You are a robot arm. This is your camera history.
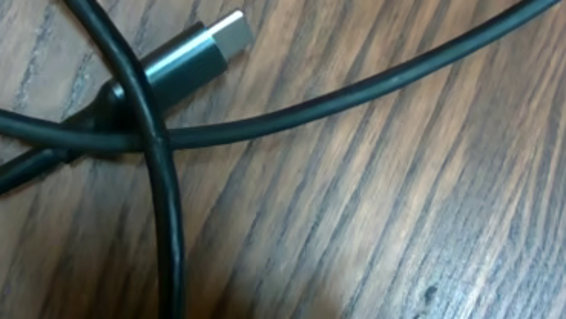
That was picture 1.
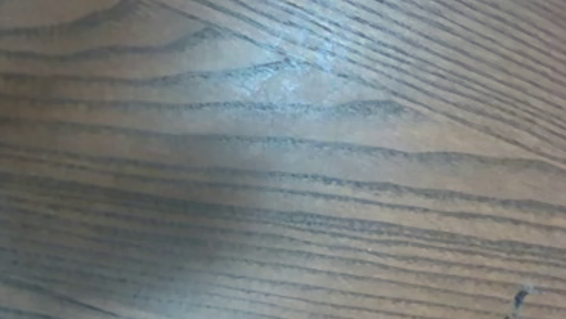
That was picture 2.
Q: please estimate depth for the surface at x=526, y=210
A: 24.0 cm.
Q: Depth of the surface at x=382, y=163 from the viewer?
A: 21.9 cm.
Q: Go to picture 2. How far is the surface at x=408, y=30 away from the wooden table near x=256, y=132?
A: 7.6 cm.
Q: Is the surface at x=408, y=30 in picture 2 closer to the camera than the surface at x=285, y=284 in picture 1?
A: No.
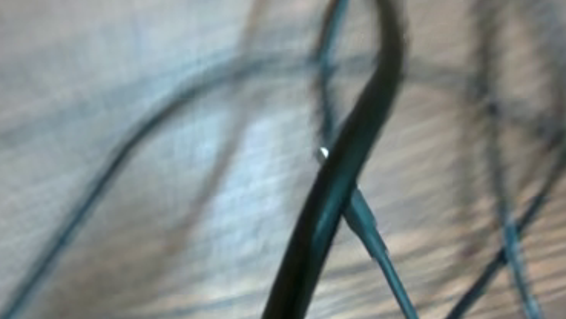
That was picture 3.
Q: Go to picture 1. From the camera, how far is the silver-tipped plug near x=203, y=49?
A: 9.3 cm.
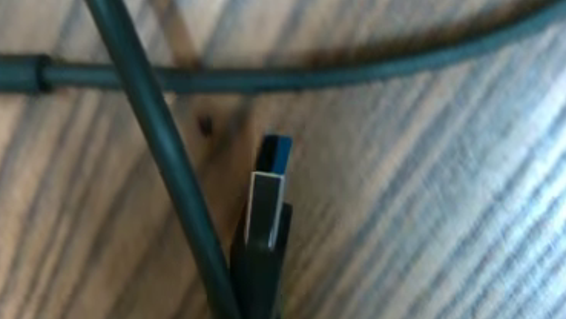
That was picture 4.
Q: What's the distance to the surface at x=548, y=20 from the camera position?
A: 7.8 cm.
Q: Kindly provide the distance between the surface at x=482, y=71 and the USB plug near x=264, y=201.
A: 4.1 cm.
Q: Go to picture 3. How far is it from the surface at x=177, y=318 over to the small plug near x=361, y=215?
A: 8.7 cm.
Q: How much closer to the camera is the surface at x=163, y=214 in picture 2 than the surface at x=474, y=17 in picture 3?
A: 3.5 cm.
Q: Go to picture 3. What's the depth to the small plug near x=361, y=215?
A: 21.4 cm.
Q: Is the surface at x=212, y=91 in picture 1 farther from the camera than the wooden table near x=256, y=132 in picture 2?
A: No.
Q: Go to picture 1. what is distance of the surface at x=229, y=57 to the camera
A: 10.1 cm.
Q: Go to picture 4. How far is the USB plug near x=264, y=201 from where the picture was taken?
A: 8.3 cm.
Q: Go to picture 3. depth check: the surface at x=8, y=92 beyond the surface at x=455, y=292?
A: No.
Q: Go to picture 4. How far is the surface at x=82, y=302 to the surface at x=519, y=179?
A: 8.3 cm.
